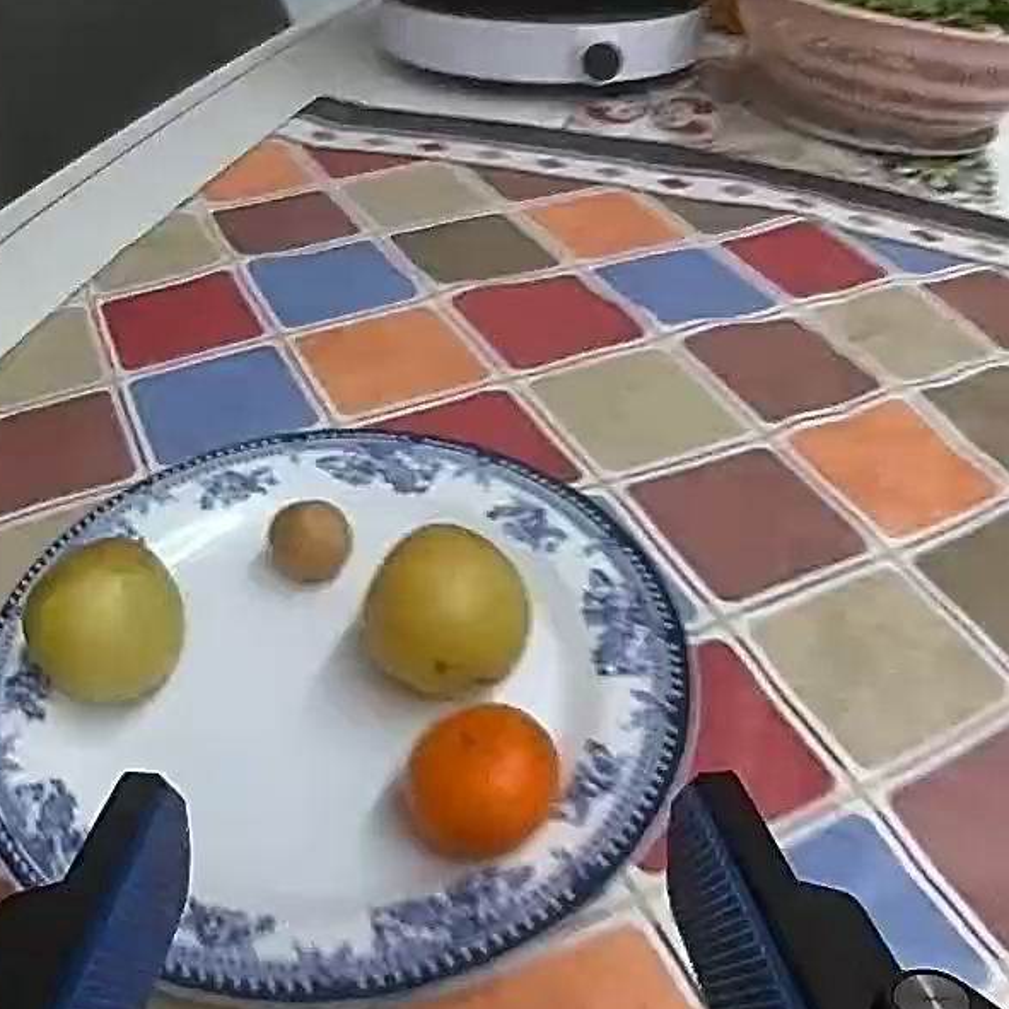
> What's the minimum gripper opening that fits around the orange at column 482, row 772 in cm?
roughly 4 cm
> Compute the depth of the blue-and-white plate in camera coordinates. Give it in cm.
roughly 31 cm
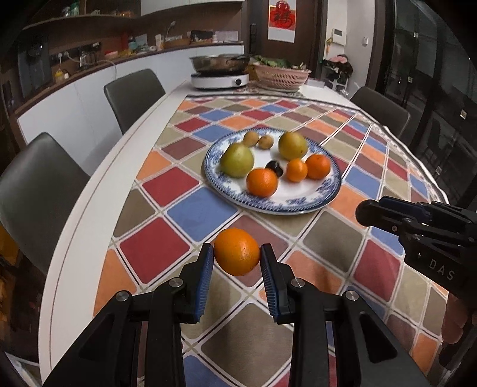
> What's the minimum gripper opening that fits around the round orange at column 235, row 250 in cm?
roughly 3 cm
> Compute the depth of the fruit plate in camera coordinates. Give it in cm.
roughly 23 cm
